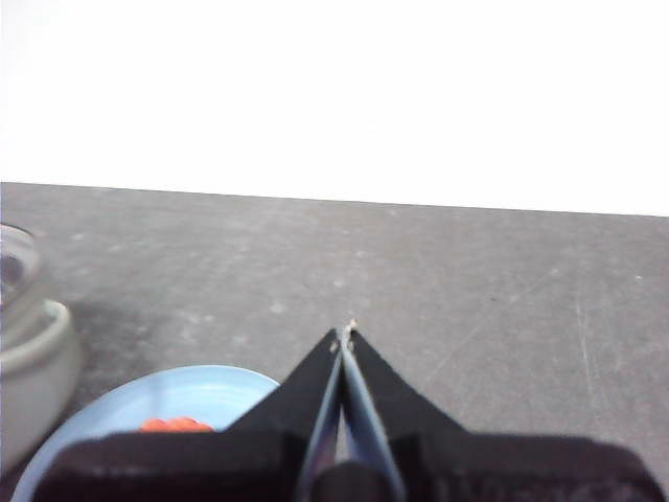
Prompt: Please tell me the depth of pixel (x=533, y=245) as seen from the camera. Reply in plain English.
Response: 67 cm, roughly.

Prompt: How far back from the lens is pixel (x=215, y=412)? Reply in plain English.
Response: That's 40 cm.

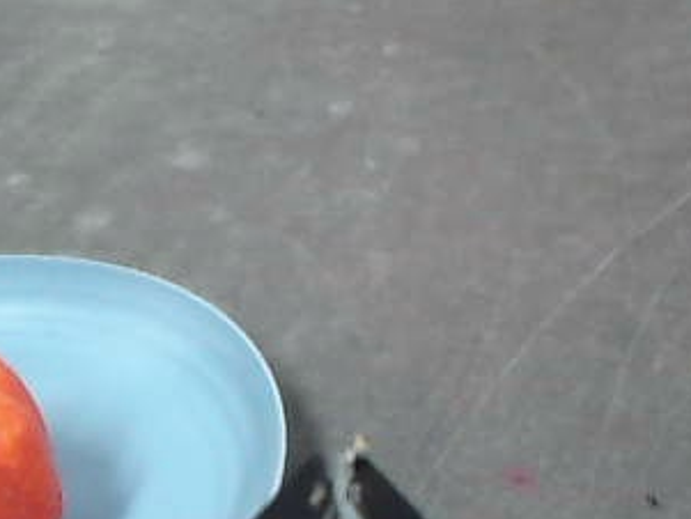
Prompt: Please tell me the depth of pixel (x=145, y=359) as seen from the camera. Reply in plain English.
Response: 34 cm, roughly.

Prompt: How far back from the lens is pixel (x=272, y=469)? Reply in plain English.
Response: That's 27 cm.

